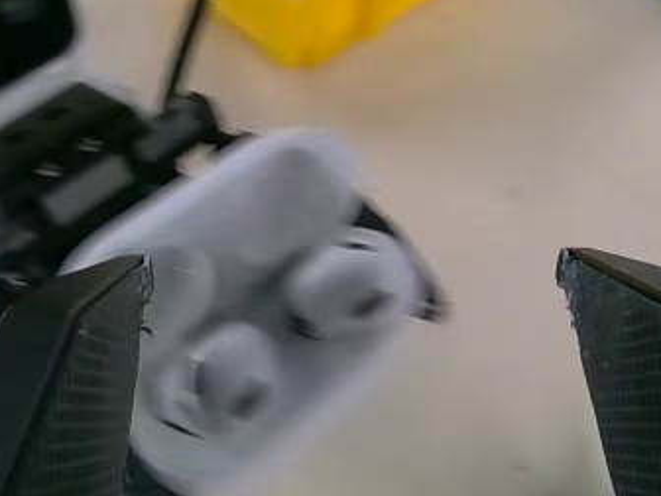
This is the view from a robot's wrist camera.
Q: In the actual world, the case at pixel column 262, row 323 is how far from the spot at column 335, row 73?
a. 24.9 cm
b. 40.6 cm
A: a
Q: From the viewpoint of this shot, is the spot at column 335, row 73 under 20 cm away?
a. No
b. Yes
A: a
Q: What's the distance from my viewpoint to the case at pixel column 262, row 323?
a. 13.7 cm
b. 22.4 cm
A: a
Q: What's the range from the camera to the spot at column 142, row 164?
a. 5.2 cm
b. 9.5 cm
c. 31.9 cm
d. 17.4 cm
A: d
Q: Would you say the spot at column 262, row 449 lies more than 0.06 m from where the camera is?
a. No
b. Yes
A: b
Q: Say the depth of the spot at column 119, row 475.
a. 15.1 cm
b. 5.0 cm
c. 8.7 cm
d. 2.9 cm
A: c
